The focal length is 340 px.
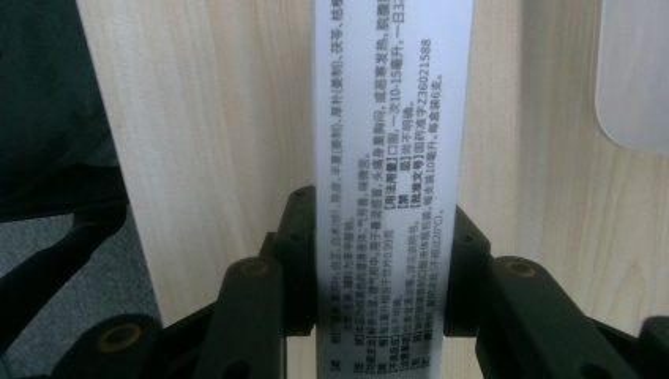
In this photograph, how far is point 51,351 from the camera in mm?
797

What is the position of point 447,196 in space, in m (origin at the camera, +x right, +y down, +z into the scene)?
(0.022, 0.001, 0.068)

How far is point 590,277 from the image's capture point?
0.632ft

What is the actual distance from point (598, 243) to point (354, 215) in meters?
0.187

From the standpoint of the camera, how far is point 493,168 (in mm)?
171

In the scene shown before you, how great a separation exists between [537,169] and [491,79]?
0.052 m

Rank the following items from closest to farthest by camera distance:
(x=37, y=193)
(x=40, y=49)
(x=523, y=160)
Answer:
(x=523, y=160) < (x=40, y=49) < (x=37, y=193)

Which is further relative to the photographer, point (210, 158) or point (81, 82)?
point (81, 82)

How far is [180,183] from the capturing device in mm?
162

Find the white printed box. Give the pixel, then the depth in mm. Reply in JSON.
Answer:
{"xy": [384, 158], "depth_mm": 64}

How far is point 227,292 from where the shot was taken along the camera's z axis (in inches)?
2.49

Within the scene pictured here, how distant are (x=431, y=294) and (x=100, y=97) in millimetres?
250

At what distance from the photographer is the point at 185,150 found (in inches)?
6.22

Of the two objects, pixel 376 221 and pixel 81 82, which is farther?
pixel 81 82

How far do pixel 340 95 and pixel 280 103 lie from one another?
0.101 metres

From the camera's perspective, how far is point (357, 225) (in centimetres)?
6.7

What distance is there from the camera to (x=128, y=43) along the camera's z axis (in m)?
0.144

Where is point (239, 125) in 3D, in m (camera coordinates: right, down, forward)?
(-0.043, -0.029, 0.157)
